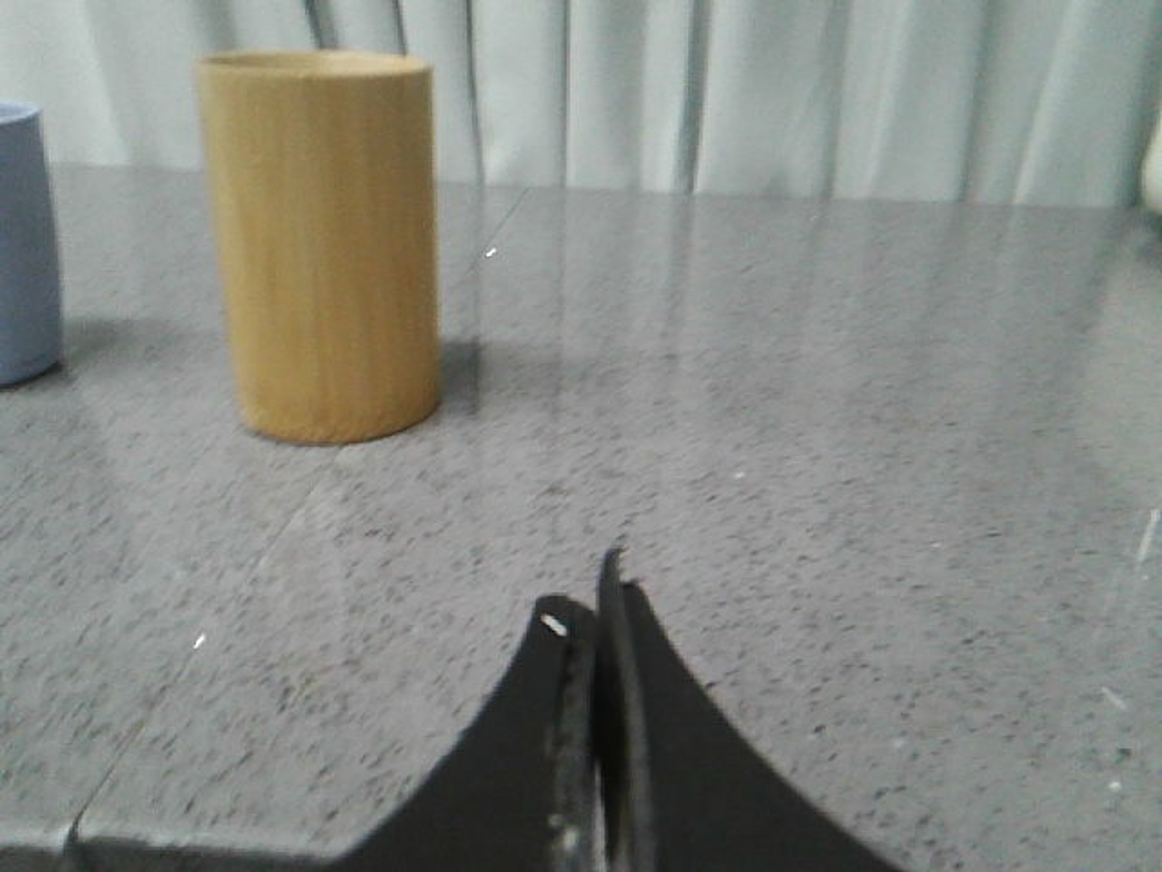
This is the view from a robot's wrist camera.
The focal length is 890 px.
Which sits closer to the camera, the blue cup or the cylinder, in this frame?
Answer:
The cylinder.
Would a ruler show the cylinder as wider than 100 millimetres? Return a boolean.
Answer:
False
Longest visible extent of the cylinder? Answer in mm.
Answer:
153 millimetres.
